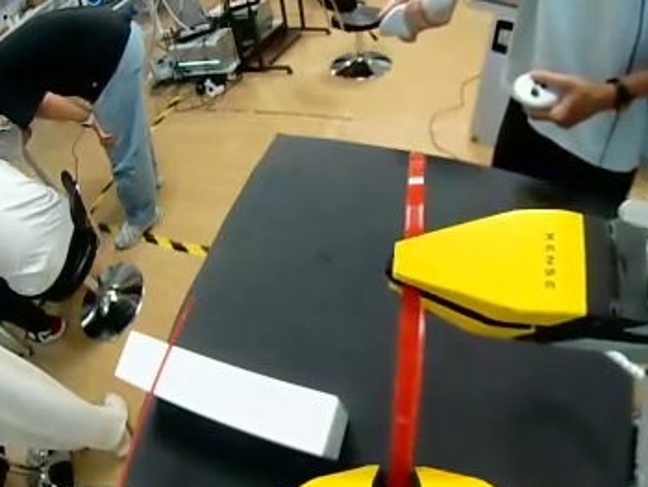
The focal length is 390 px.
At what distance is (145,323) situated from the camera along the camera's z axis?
149.4 centimetres

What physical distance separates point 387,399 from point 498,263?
42.5 centimetres

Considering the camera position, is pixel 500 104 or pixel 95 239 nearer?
pixel 95 239

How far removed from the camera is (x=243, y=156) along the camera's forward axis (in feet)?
6.39

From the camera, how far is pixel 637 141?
20.34 inches

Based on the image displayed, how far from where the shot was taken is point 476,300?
0.09 m

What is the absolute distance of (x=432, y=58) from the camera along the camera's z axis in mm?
2309

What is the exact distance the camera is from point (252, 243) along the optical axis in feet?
2.08

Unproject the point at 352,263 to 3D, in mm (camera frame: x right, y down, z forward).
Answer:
(43, 30, 585)

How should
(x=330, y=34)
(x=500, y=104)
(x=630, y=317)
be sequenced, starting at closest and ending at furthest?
(x=630, y=317) → (x=500, y=104) → (x=330, y=34)

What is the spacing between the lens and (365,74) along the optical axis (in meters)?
2.23

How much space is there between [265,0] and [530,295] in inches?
120.88

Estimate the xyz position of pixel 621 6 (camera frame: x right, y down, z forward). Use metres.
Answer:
(0.404, -0.383, 0.380)

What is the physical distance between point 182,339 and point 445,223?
44.6cm

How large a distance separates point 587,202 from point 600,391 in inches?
13.85

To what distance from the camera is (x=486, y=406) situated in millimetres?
433

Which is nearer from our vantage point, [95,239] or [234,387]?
[234,387]
